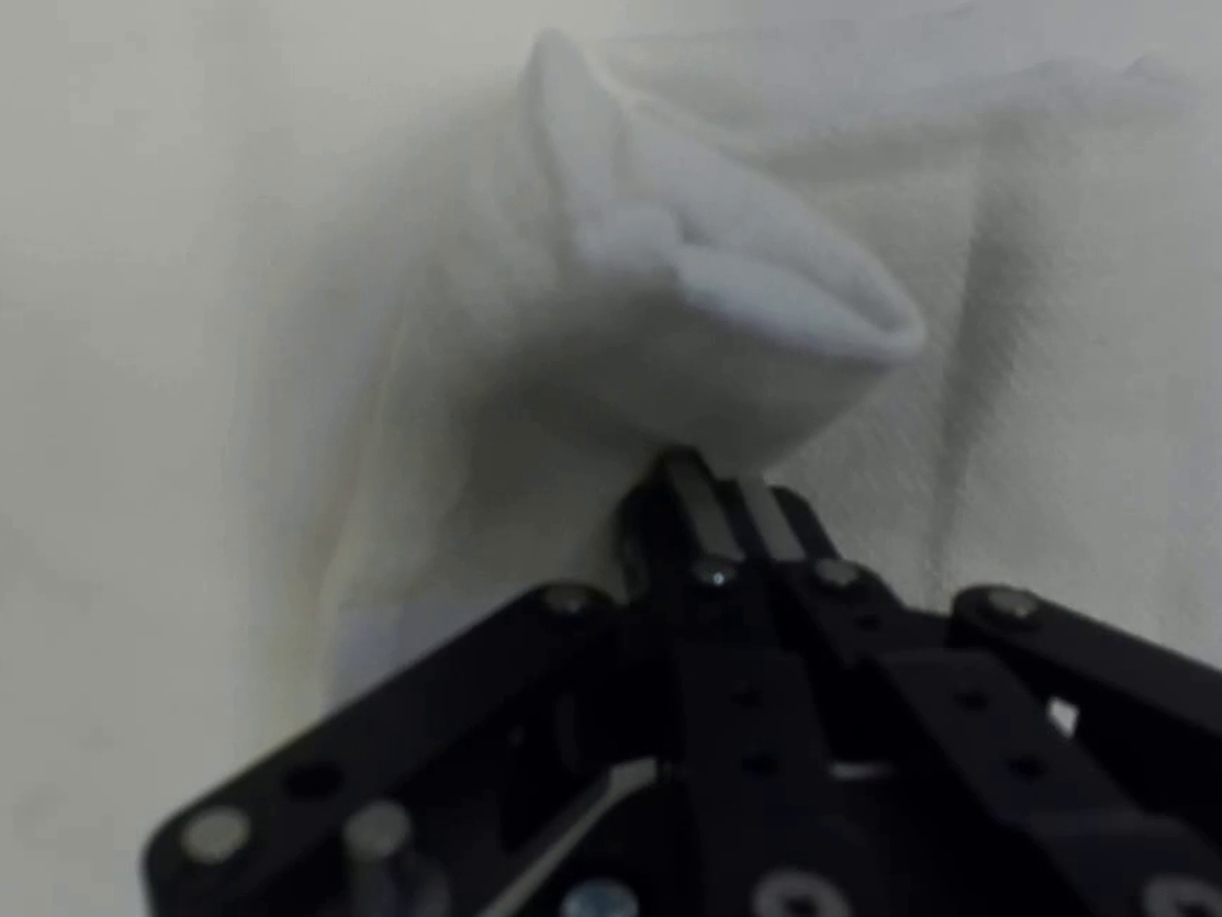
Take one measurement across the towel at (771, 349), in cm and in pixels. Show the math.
Real span ≈ 13.8 cm
Edges: (386, 365), (1215, 332)
Span in pixels = √((1215 − 386)² + (365 − 332)²) = 830 px
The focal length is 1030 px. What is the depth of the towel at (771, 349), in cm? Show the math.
Distance from the camera = focal length × real span / span in pixels = 1030 × 13.8 / 830 = 17.1 cm
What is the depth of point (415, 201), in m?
0.178
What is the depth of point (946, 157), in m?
0.163
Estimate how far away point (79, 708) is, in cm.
20.9
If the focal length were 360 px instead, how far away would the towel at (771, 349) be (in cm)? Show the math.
Distance from the camera = focal length × real span / span in pixels = 360 × 13.8 / 830 = 6.0 cm
